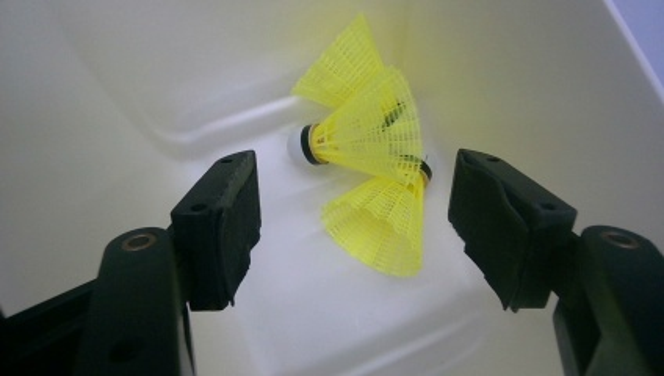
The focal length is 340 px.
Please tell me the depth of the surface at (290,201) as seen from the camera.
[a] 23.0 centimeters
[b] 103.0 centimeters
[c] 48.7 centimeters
a
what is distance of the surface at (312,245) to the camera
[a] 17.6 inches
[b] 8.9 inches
b
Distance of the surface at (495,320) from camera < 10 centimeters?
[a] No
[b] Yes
a
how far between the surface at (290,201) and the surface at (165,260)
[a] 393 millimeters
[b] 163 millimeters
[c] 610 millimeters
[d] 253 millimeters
b
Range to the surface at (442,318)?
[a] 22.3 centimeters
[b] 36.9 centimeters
a
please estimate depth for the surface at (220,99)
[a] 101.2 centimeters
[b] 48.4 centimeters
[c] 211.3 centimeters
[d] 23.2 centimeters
d
